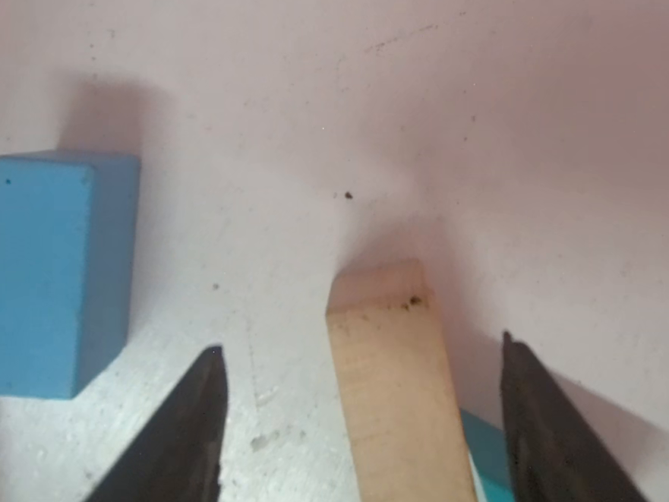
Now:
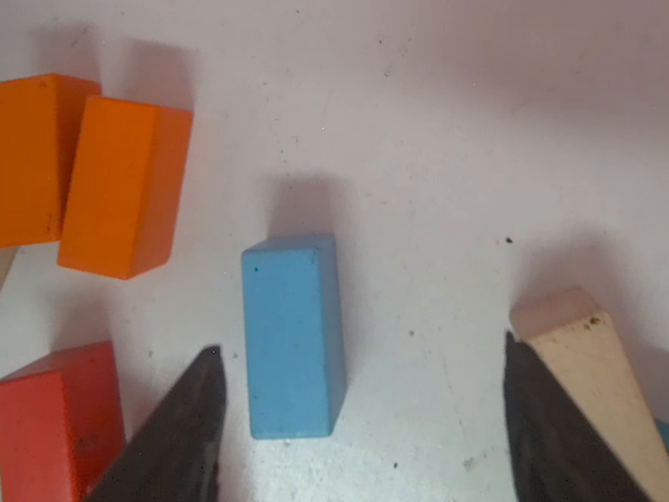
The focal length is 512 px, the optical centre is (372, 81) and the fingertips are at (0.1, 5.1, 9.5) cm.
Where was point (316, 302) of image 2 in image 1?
[80, 233]
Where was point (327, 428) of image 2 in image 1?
[73, 386]
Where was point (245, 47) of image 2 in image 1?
out of view
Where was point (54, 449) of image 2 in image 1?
out of view
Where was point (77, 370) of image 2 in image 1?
out of view
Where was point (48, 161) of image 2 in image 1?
out of view
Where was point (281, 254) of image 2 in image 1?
[45, 168]
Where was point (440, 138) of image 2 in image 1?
[289, 64]
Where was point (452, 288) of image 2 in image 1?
[272, 241]
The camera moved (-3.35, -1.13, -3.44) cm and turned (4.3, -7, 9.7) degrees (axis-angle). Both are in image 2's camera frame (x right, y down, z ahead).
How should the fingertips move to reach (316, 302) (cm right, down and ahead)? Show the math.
In image 1: (80, 233)
Lens distortion: small
With the camera's turn undone = (80, 233) rotated by (-4.3, 7, -9.7) degrees = (182, 307)
Parallax in x = 182 - 316 = -134 px
Pixels from centre = 182 - 372 = -190 px
Depth = (focal length · move right - pixels from centre · move ahead) / parallax = (512 · (-3.35) - (-190) · (-3.44)) / (-134) = (-1715.2 - 653.6) / (-134) = -2368.8 / (-134) = 17.7 cm
Right of the camera ≈ -1.9 cm
Down from the camera ≈ 7.1 cm
From the fingertips = (right, down, depth) - fingertips = (-1.9, 7.1, 17.7) - (0.1, 5.1, 9.5) = (-2.0, 2.0, 8.2) cm
Would closing now pinch that exact spot? no
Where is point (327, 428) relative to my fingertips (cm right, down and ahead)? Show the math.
In image 1: (73, 386)
Lens distortion: small
With the camera's turn undone = (73, 386) rotated by (-4.3, 7, -9.7) degrees = (196, 463)
Parallax in x = 196 - 327 = -131 px
Pixels from centre = 196 - 372 = -176 px
Depth = (focal length · move right - pixels from centre · move ahead) / parallax = (512 · (-3.35) - (-176) · (-3.44)) / (-131) = (-1715.2 - 605.44) / (-131) = -2320.64 / (-131) = 17.7 cm
Right of the camera ≈ -1.5 cm
Down from the camera ≈ 11.2 cm
From the fingertips = (right, down, depth) - fingertips = (-1.5, 11.2, 17.7) - (0.1, 5.1, 9.5) = (-1.6, 6.1, 8.2) cm
Would closing now pinch that exact spot? no
